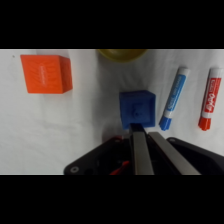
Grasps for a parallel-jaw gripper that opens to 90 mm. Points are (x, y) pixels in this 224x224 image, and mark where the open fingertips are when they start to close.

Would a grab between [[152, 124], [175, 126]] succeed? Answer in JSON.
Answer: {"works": false, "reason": "off_balance"}

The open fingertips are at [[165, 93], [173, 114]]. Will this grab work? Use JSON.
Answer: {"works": false, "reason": "slips"}

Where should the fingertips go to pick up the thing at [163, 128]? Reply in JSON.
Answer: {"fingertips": [[162, 99], [179, 102]]}

